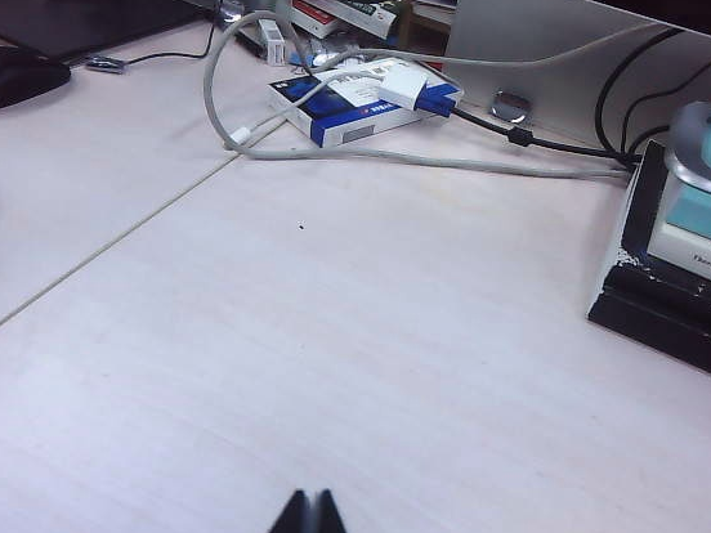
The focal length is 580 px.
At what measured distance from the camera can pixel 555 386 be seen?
380mm

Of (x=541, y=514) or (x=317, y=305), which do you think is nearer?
(x=541, y=514)

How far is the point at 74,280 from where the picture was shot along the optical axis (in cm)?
39.3

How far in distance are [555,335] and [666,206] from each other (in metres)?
0.12

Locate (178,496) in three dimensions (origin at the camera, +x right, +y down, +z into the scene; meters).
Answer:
(-0.089, 0.115, 0.296)

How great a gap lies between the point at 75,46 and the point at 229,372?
45.1 cm

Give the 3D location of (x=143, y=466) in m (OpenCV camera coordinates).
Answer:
(-0.109, 0.103, 0.305)

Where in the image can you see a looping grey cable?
(331, 153)

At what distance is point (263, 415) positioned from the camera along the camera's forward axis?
1.103 feet

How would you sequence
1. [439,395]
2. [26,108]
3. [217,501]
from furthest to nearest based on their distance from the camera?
[26,108]
[439,395]
[217,501]

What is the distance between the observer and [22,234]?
41.9 centimetres

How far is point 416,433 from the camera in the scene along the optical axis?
34.1 centimetres

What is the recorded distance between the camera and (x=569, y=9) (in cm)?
57.4

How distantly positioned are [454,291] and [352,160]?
0.601ft

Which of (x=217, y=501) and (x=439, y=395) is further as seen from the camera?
(x=439, y=395)

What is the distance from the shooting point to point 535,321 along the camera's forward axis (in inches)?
16.67

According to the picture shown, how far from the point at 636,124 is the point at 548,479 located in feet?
1.38

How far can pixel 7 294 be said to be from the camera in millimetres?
377
